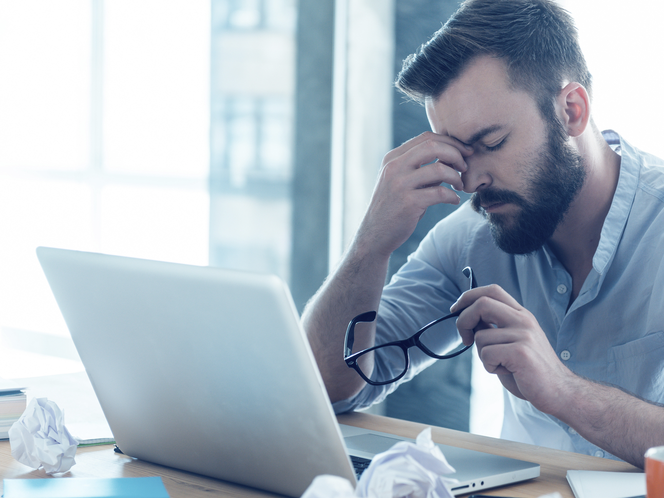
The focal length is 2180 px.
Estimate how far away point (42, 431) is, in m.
2.41
